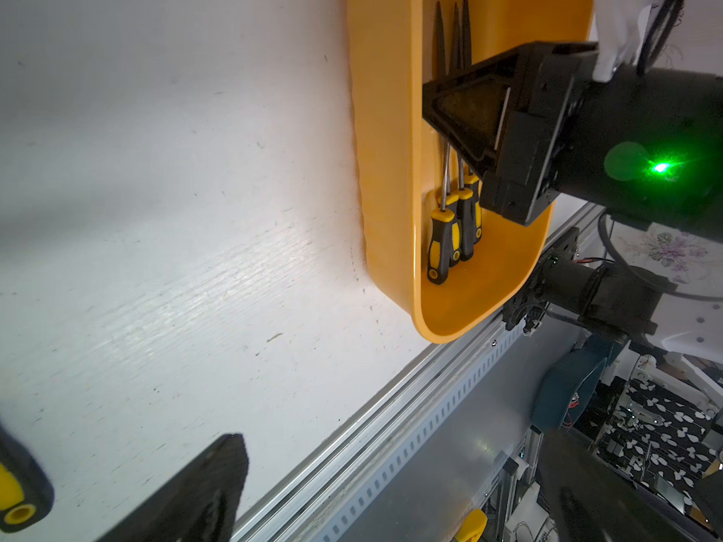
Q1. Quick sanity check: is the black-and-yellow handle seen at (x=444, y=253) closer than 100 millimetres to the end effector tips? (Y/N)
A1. N

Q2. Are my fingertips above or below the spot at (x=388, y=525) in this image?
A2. above

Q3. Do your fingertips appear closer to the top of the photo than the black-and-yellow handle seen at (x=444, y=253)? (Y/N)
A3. N

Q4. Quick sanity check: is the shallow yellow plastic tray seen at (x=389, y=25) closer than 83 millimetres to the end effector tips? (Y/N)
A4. N

